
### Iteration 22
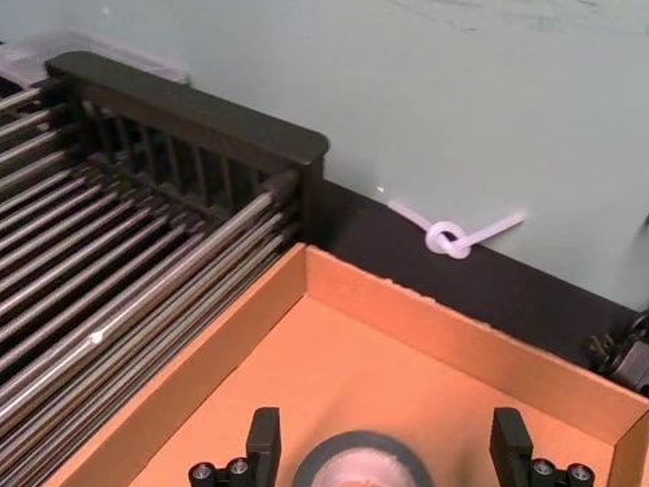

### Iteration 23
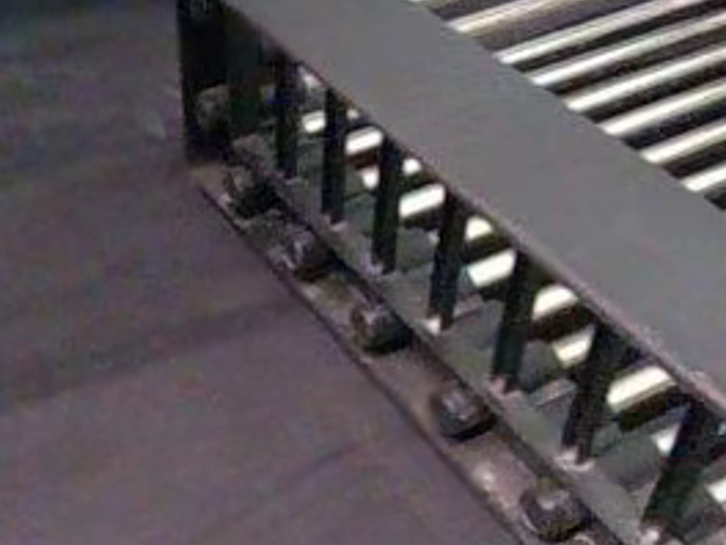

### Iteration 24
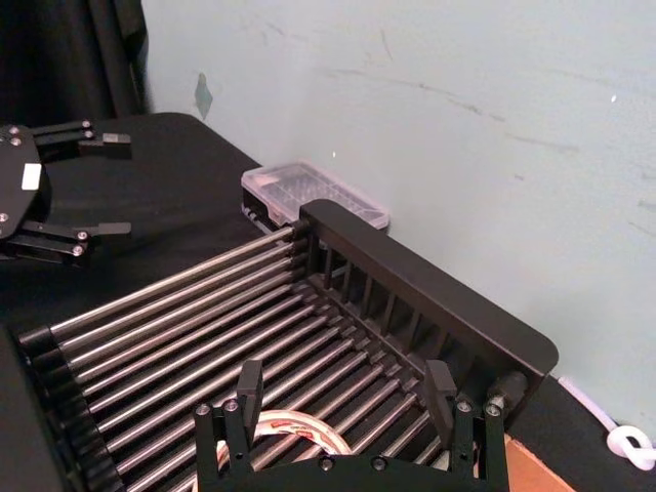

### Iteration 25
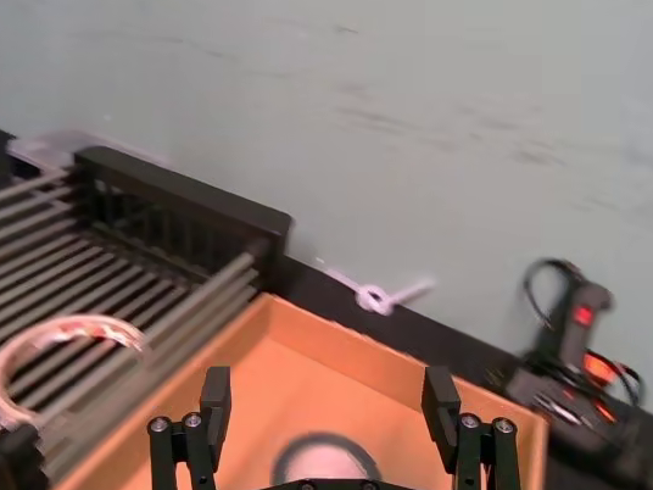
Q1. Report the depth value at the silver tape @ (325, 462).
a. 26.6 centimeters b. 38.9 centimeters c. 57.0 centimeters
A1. a

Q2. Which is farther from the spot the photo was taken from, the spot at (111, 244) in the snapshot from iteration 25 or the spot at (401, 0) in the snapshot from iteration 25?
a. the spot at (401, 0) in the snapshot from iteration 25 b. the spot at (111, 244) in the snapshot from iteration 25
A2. b

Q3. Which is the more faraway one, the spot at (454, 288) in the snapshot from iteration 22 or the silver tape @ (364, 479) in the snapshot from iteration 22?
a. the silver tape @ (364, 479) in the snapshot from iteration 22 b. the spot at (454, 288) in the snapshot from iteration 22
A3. b

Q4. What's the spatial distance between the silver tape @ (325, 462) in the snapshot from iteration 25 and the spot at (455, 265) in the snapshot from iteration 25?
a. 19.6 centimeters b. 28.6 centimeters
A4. a

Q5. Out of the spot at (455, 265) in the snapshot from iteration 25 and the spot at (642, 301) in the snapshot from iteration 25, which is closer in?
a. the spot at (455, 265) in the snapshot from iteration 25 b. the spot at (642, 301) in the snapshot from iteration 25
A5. b

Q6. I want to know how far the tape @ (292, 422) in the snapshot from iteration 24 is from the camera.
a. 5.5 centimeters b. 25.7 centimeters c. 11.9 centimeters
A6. b

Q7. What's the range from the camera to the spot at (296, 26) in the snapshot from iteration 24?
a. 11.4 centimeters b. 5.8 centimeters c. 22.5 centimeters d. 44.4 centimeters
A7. d

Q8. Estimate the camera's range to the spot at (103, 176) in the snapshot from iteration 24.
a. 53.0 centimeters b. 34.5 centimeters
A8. a

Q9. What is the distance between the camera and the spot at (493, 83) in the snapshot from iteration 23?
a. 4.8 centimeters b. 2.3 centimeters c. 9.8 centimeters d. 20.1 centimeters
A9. d

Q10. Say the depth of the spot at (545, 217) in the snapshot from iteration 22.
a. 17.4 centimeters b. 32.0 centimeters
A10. b

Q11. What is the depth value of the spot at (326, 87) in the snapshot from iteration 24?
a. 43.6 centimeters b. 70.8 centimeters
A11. a

